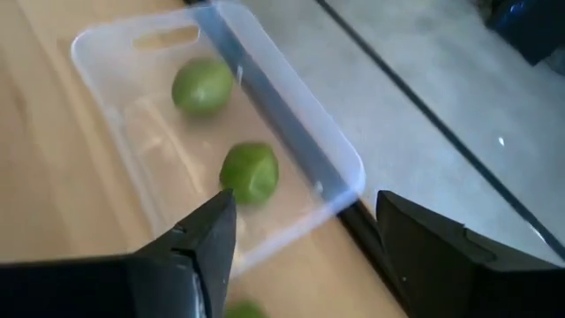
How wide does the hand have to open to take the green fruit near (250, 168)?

About 0.047 m.

